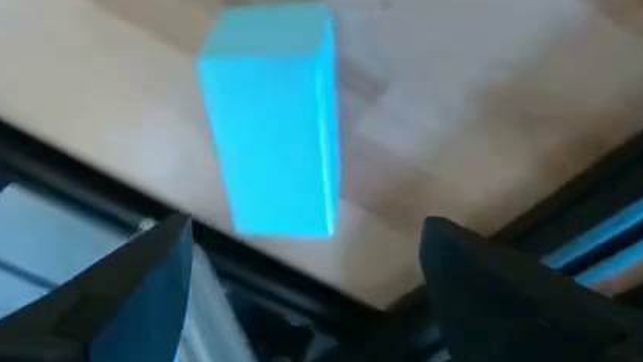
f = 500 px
the spot at (147,130) z-depth: 18 centimetres
camera-nearest of the spot at (449,16) and the spot at (362,197): The spot at (449,16)
depth reading for the spot at (342,149): 17 centimetres
the spot at (521,214)/the spot at (554,324) farther from lens: The spot at (521,214)
the spot at (90,333) observed depth: 6 centimetres
the spot at (449,16) to the spot at (147,130) straight line: 11 centimetres
